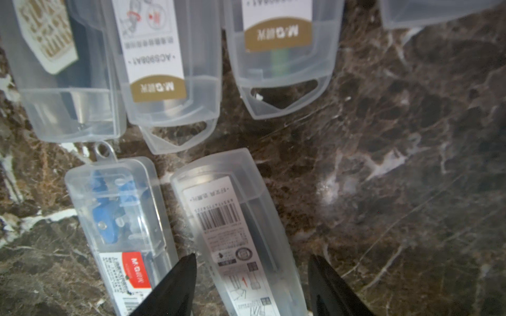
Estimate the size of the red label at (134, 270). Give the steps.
Actual size ≈ 2.3 cm
Opposite edges: (129, 252), (140, 288)
Size in the image = √((140 - 129)² + (288 - 252)²) = 38 px
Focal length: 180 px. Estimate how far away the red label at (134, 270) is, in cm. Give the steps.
Depth = focal length · actual size / size in the image = 180 · 2.3 / 38 = 10.9 cm
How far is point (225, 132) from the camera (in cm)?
9.4
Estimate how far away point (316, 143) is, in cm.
9.1
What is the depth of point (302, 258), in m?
0.110
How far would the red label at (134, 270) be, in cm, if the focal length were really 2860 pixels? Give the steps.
Depth = focal length · actual size / size in the image = 2860 · 2.3 / 38 = 173.1 cm
